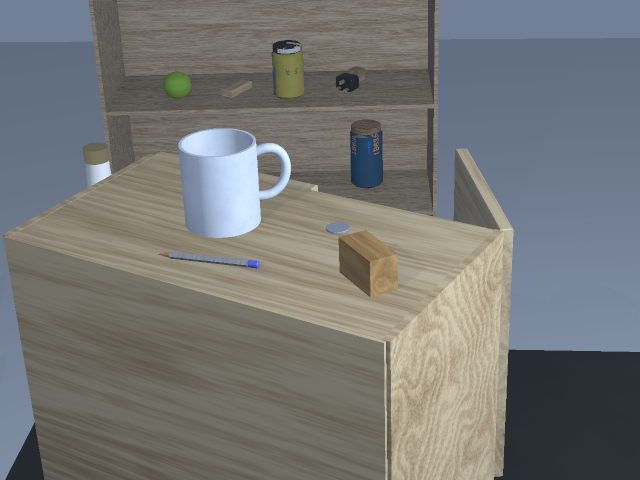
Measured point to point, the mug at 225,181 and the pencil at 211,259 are 80 millimeters apart.
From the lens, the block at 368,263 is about 1048 millimeters away.
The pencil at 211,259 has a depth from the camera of 1127 millimeters.
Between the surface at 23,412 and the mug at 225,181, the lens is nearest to the mug at 225,181.
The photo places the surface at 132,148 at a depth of 2986 millimeters.
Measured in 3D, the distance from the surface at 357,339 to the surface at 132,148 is 2067 millimeters.
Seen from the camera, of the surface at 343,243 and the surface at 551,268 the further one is the surface at 551,268.
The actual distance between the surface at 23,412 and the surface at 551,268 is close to 1619 millimeters.
